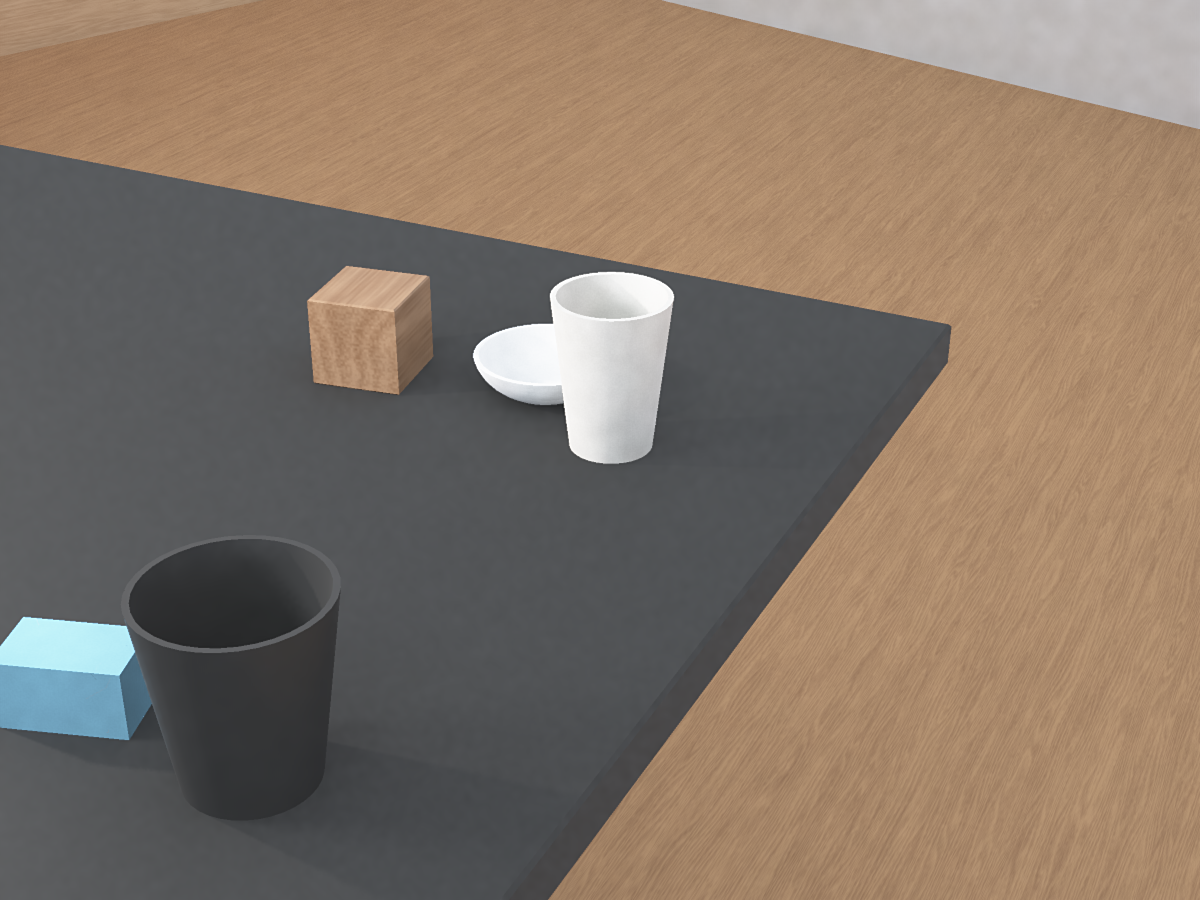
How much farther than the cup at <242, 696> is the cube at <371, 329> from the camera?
The gap is 36.0 cm.
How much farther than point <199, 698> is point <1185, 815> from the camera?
The gap is 119.4 cm.
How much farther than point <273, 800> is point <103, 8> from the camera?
The gap is 384.6 cm.
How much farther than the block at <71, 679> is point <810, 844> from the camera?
The gap is 107.8 cm.
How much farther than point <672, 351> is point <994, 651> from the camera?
The gap is 102.8 cm.
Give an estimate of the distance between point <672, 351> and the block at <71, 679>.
47.5 cm
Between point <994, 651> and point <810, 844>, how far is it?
Close to 43.4 cm.
